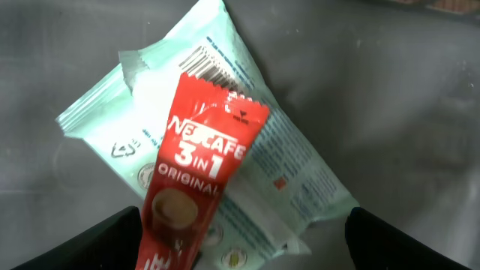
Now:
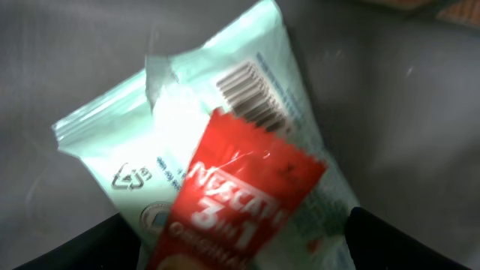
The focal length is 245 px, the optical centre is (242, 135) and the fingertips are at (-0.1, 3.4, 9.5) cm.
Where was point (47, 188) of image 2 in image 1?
[66, 158]
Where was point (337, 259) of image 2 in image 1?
[303, 192]
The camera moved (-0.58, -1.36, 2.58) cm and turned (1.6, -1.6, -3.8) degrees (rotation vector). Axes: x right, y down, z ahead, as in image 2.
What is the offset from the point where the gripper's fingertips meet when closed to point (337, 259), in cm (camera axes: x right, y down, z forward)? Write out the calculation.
Match in image 1: (303, 192)
Lens distortion: small
Corrected for the turn = (303, 192) rotated by (-1.6, 1.6, 3.8) degrees = (307, 204)
Shift in y = 204 − 259 = -55 px
Pixels from centre = 204 − 135 = 69 px
Depth = (focal length × move down − pixels from centre × move ahead) ÷ shift = (245 × (-1.36) − 69 × 2.58) ÷ (-55) = (-333.2 − 178.02) ÷ (-55) = -511.22 ÷ (-55) = 9.3 cm
Right of the camera = (x − centre x) × depth ÷ focal length = (337 − 242) × 9.3 ÷ 245 = 3.6 cm
Down from the camera = (y − centre y) × depth ÷ focal length = (259 − 135) × 9.3 ÷ 245 = 4.7 cm
Offset = (right, down, depth) − fingertips = (3.6, 4.7, 9.3) − (-0.1, 3.4, 9.5) = (3.7, 1.3, -0.2) cm
Between the fingers? maybe
